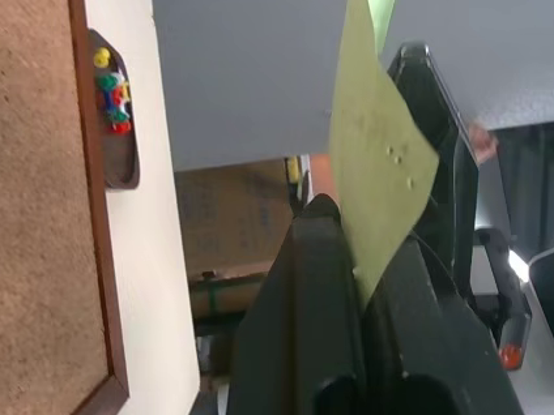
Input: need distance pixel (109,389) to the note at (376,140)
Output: 20.4 centimetres
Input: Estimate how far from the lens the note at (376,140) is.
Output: 7.2 centimetres
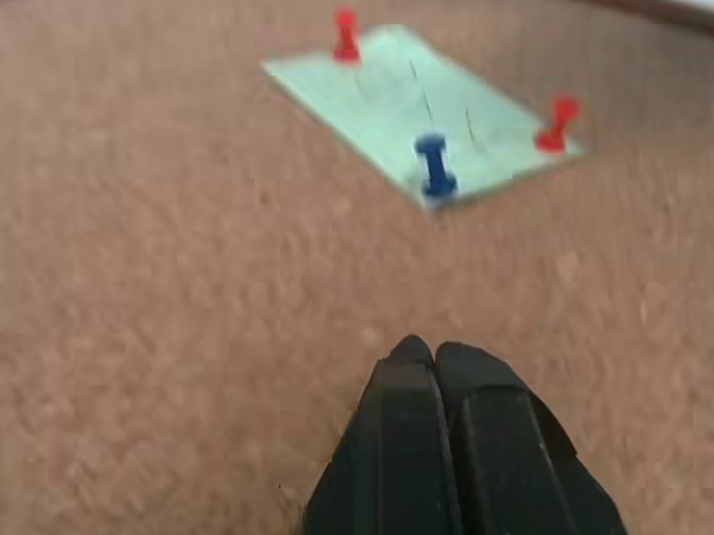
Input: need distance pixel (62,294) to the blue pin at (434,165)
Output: 7.8 centimetres
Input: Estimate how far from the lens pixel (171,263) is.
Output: 12.3 centimetres
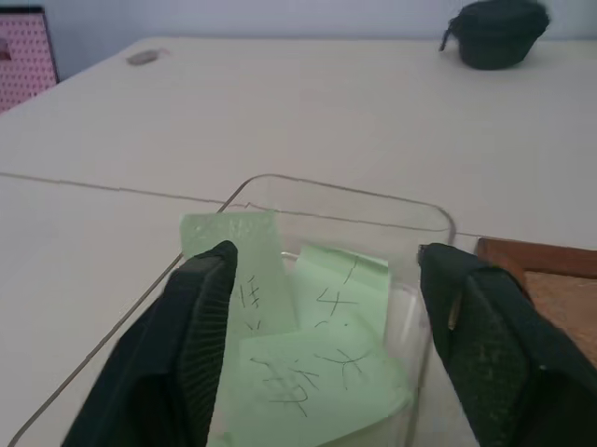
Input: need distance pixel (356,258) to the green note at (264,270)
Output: 5.5 centimetres
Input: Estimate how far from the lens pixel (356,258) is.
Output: 20.1 centimetres
